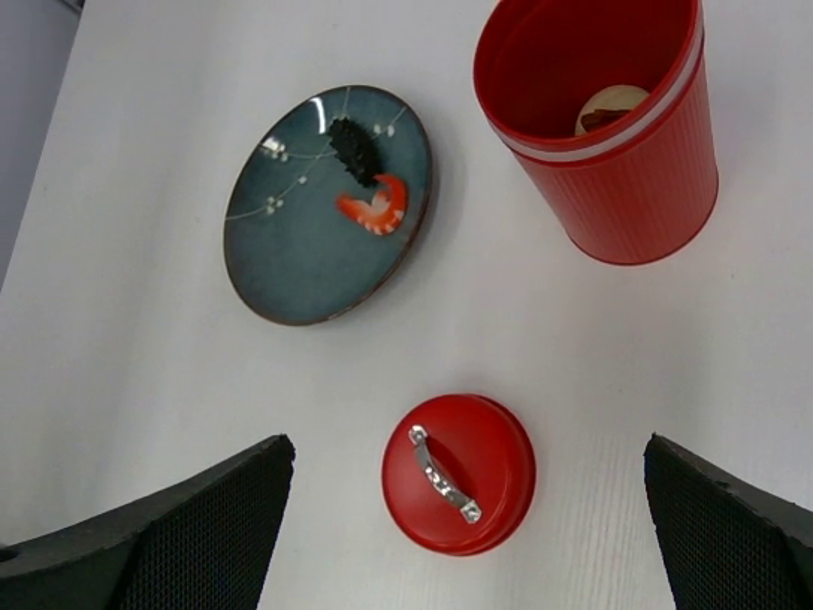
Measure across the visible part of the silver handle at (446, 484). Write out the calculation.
Actual size ≈ 7.6 cm
Endpoints: (409, 430), (473, 522)
Apparent size = √((473 − 409)² + (522 − 430)²) = 112 px
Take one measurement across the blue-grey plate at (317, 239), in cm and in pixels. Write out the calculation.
Actual size ≈ 20.9 cm
Endpoints: (271, 319), (384, 91)
Apparent size = √((384 − 271)² + (319 − 91)²) = 254 px
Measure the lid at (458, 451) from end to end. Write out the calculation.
Actual size ≈ 10.4 cm
Endpoints: (458, 395), (458, 555)
Apparent size = 555 − 395 = 160 px
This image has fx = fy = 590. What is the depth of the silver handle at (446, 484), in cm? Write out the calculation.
Depth = focal length × actual size ÷ apparent size = 590 × 7.6 ÷ 112 = 40.0 cm
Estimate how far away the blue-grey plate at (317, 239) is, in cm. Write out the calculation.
Depth = focal length × actual size ÷ apparent size = 590 × 20.9 ÷ 254 = 48.5 cm
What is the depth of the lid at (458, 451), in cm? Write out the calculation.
Depth = focal length × actual size ÷ apparent size = 590 × 10.4 ÷ 160 = 38.4 cm
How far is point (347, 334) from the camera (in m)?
0.472
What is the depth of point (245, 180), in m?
0.529
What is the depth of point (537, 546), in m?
0.374
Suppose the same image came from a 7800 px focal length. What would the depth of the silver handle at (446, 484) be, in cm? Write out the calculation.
Depth = focal length × actual size ÷ apparent size = 7800 × 7.6 ÷ 112 = 529.3 cm
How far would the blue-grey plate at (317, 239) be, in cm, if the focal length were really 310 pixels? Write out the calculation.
Depth = focal length × actual size ÷ apparent size = 310 × 20.9 ÷ 254 = 25.5 cm
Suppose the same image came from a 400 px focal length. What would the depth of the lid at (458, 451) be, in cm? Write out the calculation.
Depth = focal length × actual size ÷ apparent size = 400 × 10.4 ÷ 160 = 26.0 cm
